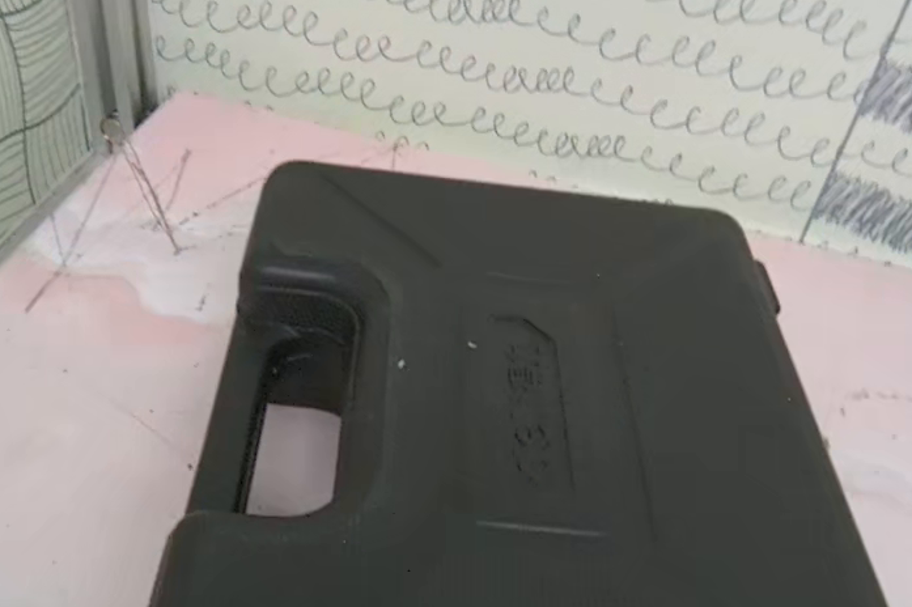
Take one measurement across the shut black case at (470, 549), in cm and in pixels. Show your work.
Actual span ≈ 17.6 cm
Edges: (174, 529), (876, 577)
Span in the image = √((876 - 174)² + (577 - 529)²) = 704 px
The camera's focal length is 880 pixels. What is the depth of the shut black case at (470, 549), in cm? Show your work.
Depth = focal length · actual span / span in the image = 880 · 17.6 / 704 = 22.0 cm
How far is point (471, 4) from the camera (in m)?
0.443
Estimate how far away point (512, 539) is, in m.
0.219
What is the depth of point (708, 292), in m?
0.302
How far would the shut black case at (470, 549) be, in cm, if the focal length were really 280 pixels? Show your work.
Depth = focal length · actual span / span in the image = 280 · 17.6 / 704 = 7.0 cm
